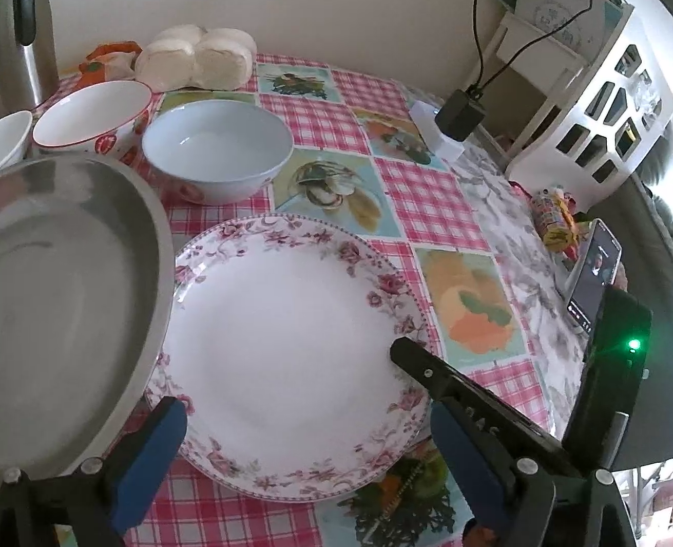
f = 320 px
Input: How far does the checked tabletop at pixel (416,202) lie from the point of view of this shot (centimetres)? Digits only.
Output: 32.8
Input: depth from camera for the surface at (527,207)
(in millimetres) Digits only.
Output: 458
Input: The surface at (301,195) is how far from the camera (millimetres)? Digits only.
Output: 275
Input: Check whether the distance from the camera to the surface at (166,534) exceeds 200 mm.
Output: No.
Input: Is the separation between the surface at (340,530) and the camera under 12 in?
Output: Yes.
